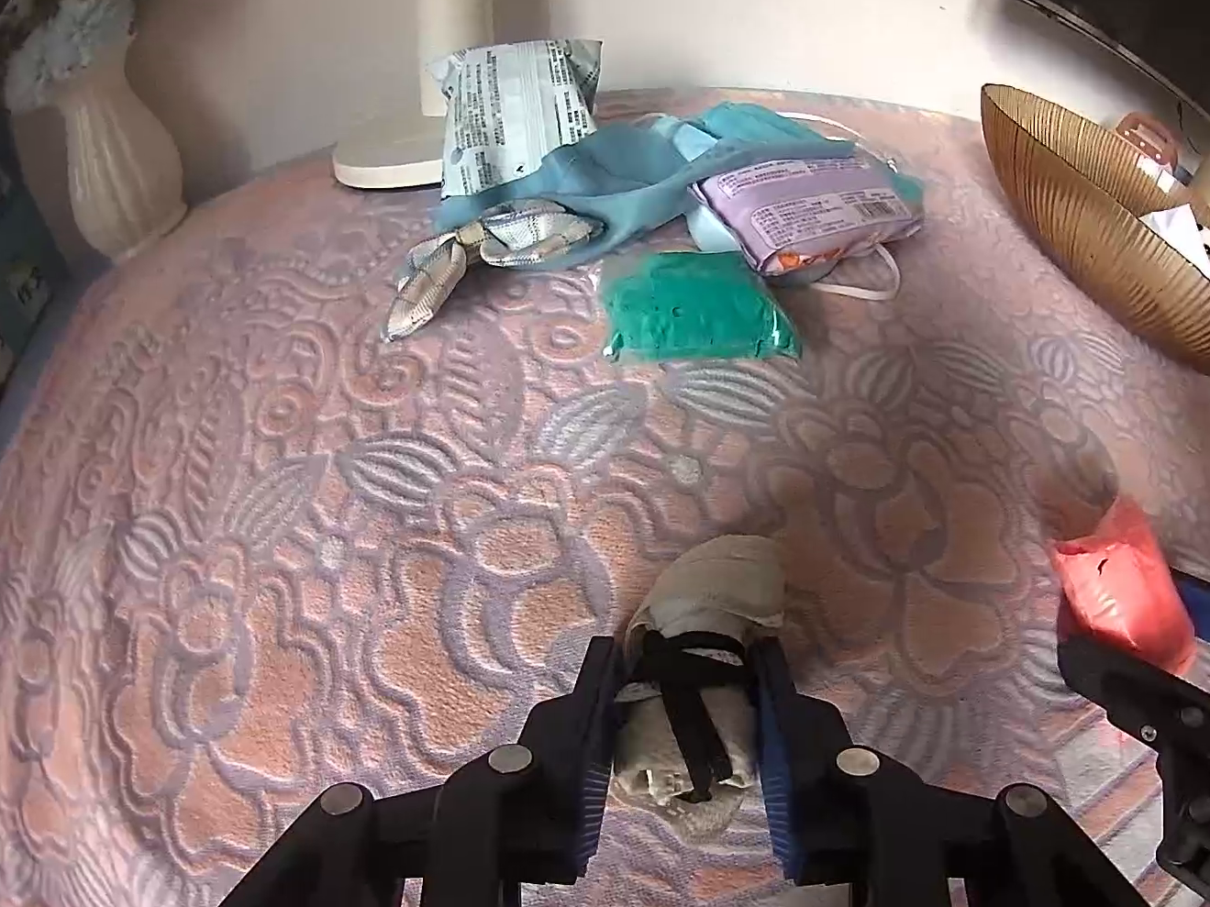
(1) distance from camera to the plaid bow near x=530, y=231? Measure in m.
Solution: 0.165 metres.
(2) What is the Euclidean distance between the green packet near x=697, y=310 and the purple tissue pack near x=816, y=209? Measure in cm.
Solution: 5.9 centimetres.
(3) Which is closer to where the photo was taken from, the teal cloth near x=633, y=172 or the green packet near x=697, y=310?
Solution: The green packet.
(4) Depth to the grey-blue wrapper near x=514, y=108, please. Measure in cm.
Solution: 18.7 centimetres.
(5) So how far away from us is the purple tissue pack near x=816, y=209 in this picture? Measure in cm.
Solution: 16.4 centimetres.
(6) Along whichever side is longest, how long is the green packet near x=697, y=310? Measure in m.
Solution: 0.052 metres.
